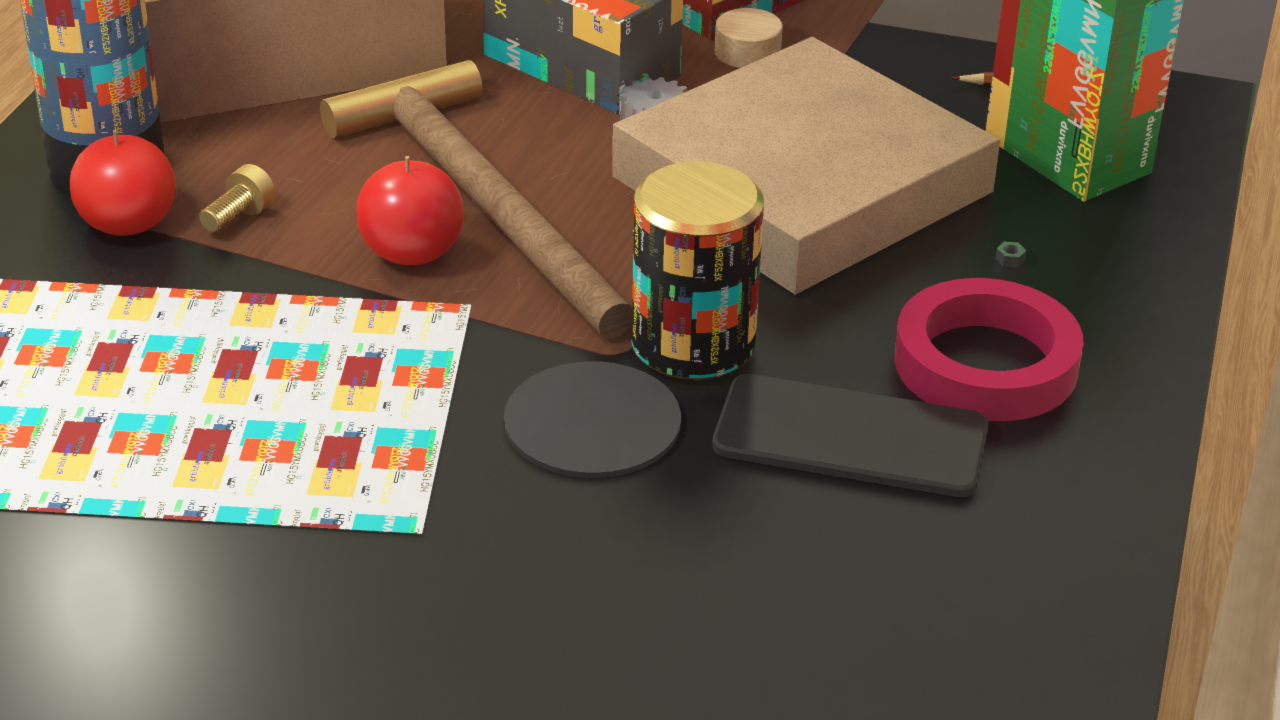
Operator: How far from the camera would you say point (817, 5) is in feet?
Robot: 5.6 feet
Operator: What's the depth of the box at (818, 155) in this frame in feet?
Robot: 4.8 feet
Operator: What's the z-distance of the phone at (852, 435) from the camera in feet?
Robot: 4.2 feet
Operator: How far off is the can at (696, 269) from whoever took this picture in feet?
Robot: 4.2 feet
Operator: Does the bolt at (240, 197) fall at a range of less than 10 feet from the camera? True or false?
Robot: true
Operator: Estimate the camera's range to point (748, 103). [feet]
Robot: 4.9 feet
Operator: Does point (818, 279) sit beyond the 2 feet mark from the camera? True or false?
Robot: true
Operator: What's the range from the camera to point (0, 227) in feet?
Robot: 4.8 feet
